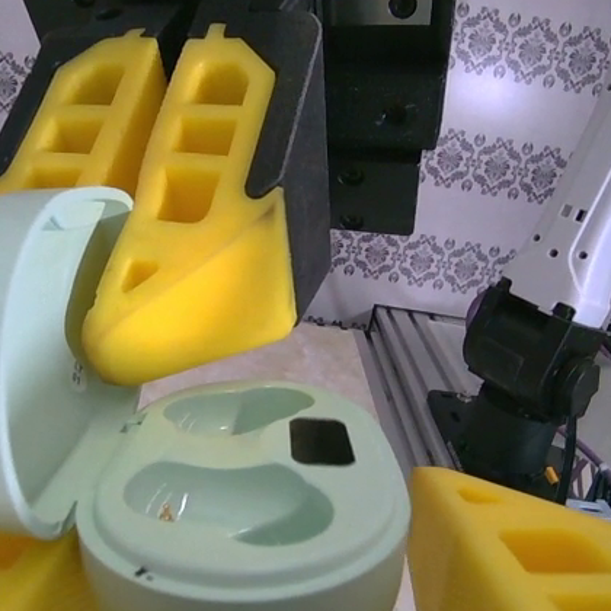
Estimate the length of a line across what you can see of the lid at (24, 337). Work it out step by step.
Real size ≈ 3.7 cm
Edge pixels: (19, 192), (32, 535)
Size in pixels = √((32 - 19)² + (535 - 192)²) = 343 px
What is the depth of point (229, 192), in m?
0.09
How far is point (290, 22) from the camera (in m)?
0.10
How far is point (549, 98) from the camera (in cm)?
66.7
